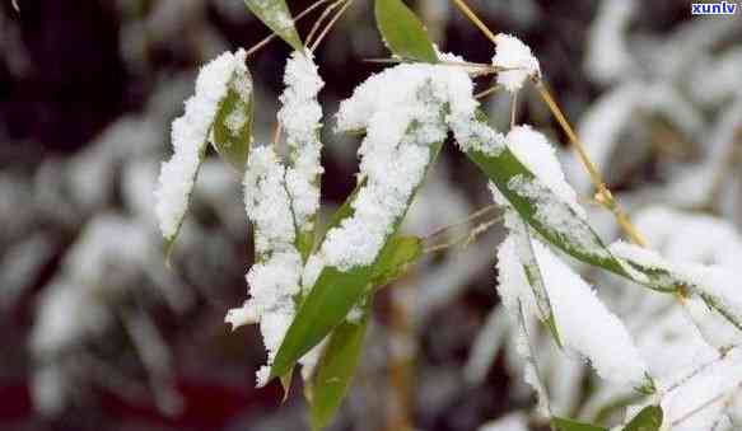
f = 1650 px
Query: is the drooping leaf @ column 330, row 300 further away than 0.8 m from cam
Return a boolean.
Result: false
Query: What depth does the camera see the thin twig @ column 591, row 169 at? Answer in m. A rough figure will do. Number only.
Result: 0.58
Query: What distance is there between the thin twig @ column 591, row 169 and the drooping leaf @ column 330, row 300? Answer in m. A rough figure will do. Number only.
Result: 0.11
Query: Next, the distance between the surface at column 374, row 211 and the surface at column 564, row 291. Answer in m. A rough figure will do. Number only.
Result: 0.08
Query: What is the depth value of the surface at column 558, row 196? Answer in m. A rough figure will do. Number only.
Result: 0.55
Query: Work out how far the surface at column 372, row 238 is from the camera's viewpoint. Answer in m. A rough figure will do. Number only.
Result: 0.54
